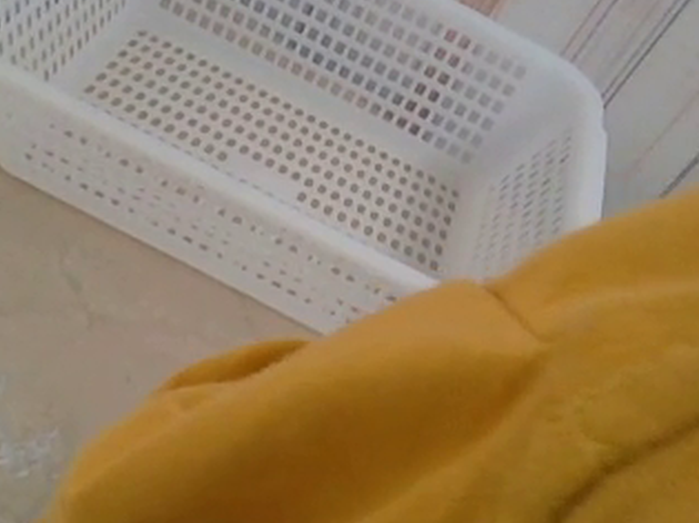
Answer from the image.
<question>Taking the point at (194, 508) as the reference, how far behind it is the point at (92, 1) in depth (millimeters)? Tell me briefly.</question>
<answer>Depth difference is 459 millimeters.</answer>
<question>depth from camera for the point at (29, 267)
In millimeters, please. Tell me briefly.</question>
<answer>Looks like 445 millimeters.</answer>
<question>Report the depth value at the point at (416, 238). In millimeters, please. Tell me briefly.</question>
<answer>It's about 575 millimeters away.</answer>
<question>Camera distance of the point at (626, 12) (millimeters)? Tell me briefly.</question>
<answer>610 millimeters.</answer>
<question>What's the camera depth reading for the point at (427, 127) (millimeters)? Tell me briefly.</question>
<answer>Looks like 624 millimeters.</answer>
<question>Estimate the distance that separates the point at (416, 238) and the point at (358, 91). In millimeters, please. Tell me briefly.</question>
<answer>I'd say 120 millimeters.</answer>
